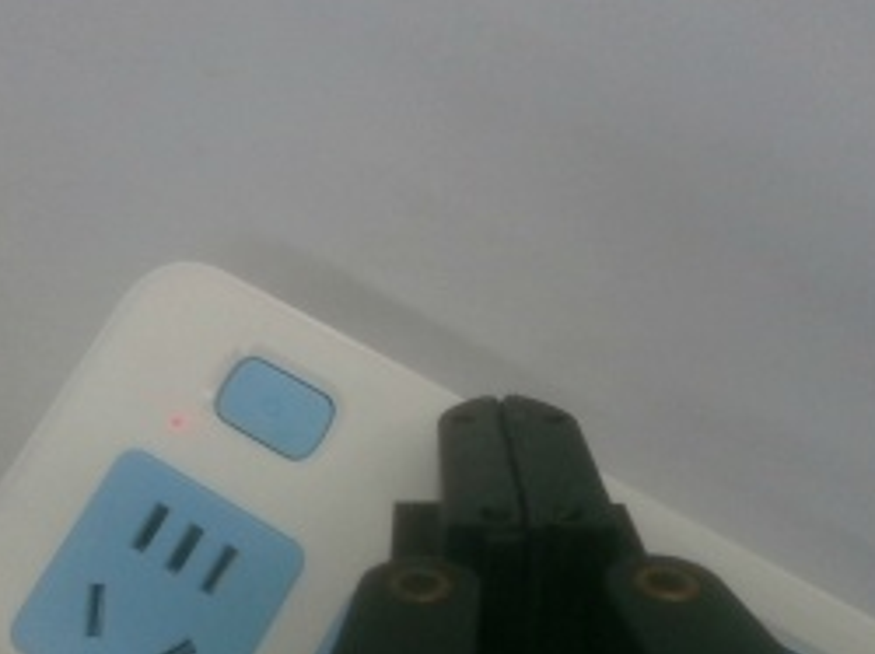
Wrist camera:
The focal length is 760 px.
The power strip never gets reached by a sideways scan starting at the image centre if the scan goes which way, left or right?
right
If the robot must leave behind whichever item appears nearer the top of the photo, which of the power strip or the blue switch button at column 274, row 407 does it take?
the power strip
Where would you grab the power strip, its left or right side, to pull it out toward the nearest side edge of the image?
left
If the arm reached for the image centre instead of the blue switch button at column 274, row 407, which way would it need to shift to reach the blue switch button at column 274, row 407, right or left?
left
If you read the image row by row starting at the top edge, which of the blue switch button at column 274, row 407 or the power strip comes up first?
the blue switch button
